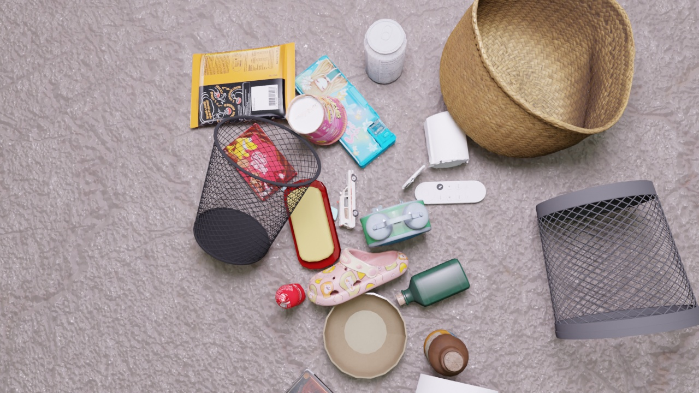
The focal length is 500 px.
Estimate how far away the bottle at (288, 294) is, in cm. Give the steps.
Edge pixels: (275, 296), (305, 296)
Actual size across the view ~ 5.5 cm
Size in pixels = 305 - 275 = 30 px
Depth = focal length * actual size / size in pixels = 500 * 5.5 / 30 = 91.7 cm
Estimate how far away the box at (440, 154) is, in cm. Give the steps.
Edge pixels: (402, 186), (469, 157)
Actual size across the view ~ 13.9 cm
Size in pixels = sqrt((469 - 402)**2 + (186 - 157)**2) = 73 px
Depth = focal length * actual size / size in pixels = 500 * 13.9 / 73 = 95.2 cm
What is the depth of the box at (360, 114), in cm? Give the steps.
Edge pixels: (308, 67), (380, 154)
Actual size across the view ~ 22.4 cm
Size in pixels = sqrt((380 - 308)**2 + (154 - 67)**2) = 113 px
Depth = focal length * actual size / size in pixels = 500 * 22.4 / 113 = 99.1 cm
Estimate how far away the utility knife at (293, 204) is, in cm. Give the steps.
Edge pixels: (285, 192), (337, 217)
Actual size across the view ~ 11.5 cm
Size in pixels = sqrt((337 - 285)**2 + (217 - 192)**2) = 58 px
Depth = focal length * actual size / size in pixels = 500 * 11.5 / 58 = 99.1 cm
